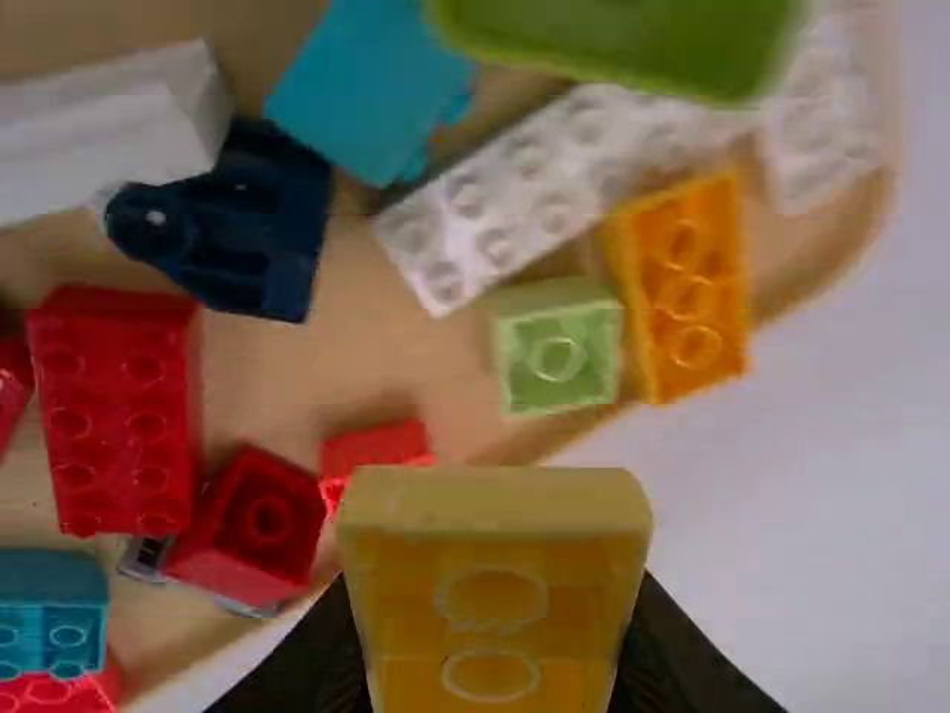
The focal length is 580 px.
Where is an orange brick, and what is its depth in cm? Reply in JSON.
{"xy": [685, 290], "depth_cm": 16.2}
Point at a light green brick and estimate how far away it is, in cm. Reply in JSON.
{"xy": [555, 345], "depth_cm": 15.9}
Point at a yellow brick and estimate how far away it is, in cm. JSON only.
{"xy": [498, 580], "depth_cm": 6.6}
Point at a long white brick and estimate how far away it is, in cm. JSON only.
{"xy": [520, 193], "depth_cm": 14.6}
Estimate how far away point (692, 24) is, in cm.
10.8
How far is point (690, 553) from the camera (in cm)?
25.8
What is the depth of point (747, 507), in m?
0.251
